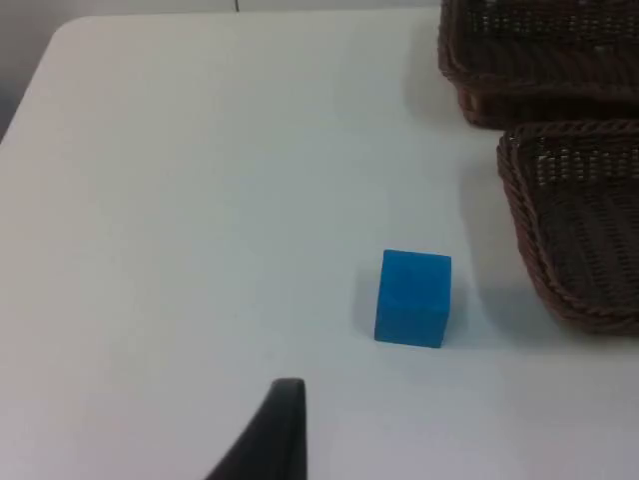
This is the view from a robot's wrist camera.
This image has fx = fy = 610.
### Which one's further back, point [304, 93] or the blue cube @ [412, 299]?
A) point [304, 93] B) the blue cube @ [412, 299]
A

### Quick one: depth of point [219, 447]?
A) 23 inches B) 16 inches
B

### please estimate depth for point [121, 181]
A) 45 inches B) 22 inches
B

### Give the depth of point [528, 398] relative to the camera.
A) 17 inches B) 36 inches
A

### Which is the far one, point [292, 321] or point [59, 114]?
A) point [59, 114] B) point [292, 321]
A

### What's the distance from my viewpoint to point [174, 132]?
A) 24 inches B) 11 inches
A

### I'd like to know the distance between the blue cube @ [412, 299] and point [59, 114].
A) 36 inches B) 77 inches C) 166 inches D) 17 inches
D

